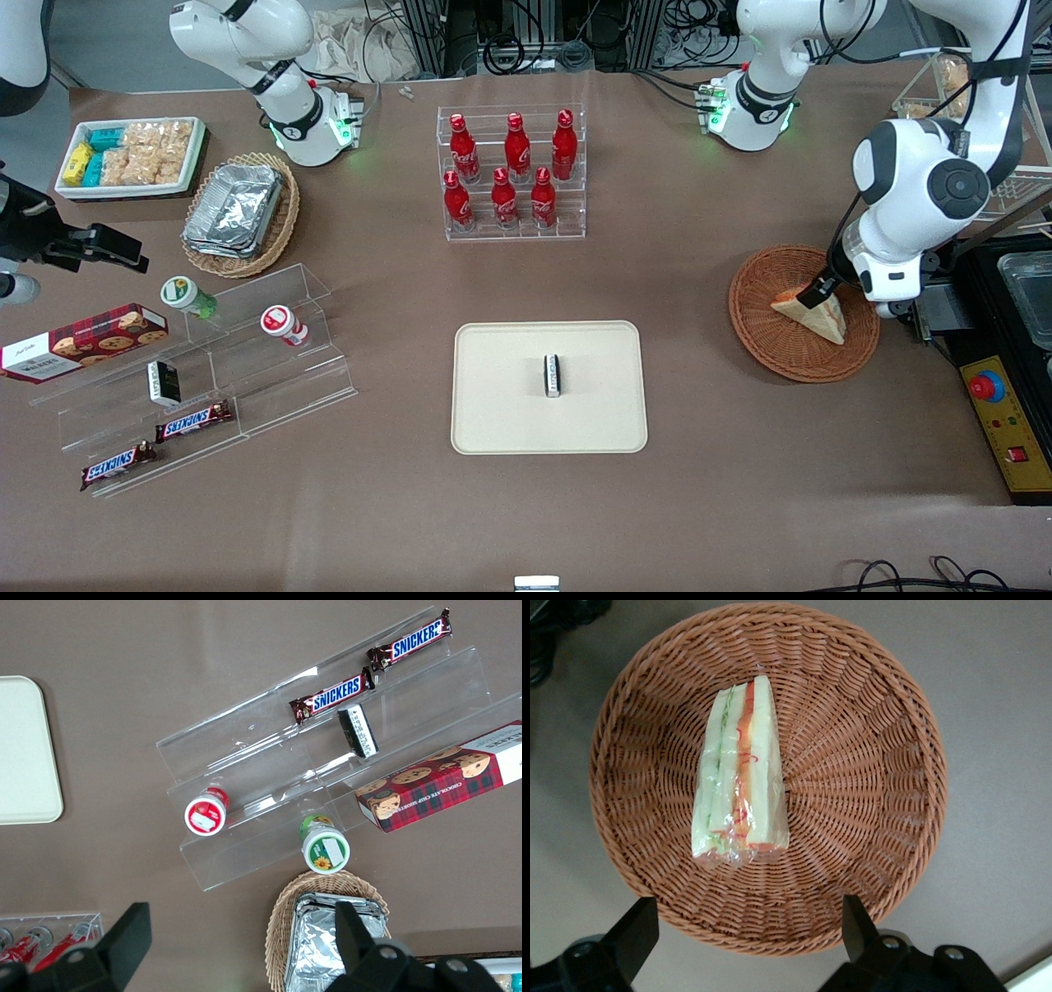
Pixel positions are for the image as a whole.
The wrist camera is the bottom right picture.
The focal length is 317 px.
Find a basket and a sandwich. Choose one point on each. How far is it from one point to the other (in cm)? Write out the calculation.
Basket: pixel (881, 788), depth ≈ 29.1 cm
Sandwich: pixel (738, 776), depth ≈ 20.2 cm
Difference in the image plane ≈ 11.6 cm
Depth difference = 29.1 - 20.2 = 8.9 cm
Distance = √(difference in the image plane² + depth difference²) = √(11.6² + 8.9²) = 14.6 cm
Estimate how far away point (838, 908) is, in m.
0.292
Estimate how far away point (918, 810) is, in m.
0.257
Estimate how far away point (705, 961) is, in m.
0.360
